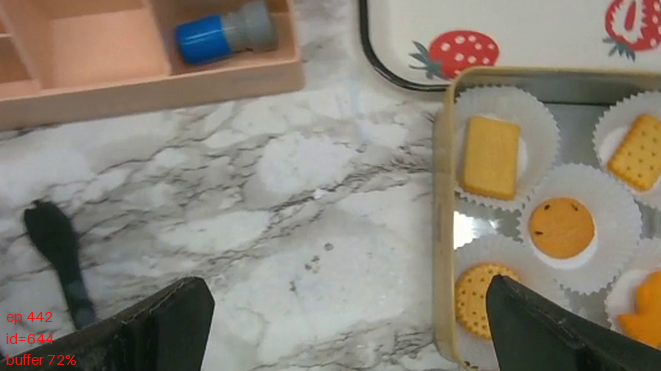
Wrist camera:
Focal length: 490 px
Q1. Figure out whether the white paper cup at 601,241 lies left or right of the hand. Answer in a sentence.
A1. To center on the white paper cup at 601,241, the arm must translate right.

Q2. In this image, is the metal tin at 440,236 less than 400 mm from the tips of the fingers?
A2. Yes.

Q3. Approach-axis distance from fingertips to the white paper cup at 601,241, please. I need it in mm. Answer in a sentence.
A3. The fingertips would draw level with the white paper cup at 601,241 after a forward move of 121 mm.

